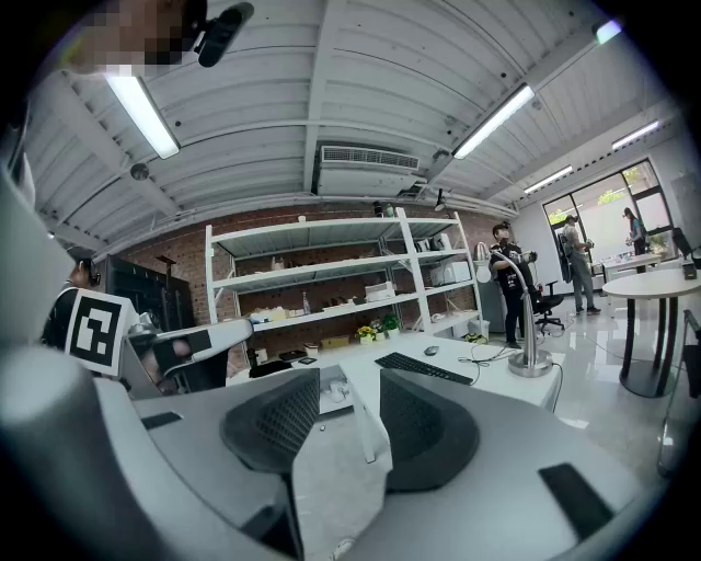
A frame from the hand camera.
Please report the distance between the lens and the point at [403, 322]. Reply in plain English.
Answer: The point at [403, 322] sits 227.7 centimetres from the camera.
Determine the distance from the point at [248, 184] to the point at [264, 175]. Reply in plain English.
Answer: The Euclidean distance from the point at [248, 184] to the point at [264, 175] measures 28.4 centimetres.
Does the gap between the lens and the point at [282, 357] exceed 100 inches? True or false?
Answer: False.
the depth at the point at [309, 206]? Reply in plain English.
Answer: Looking through the camera, the point at [309, 206] is about 213.4 centimetres away.
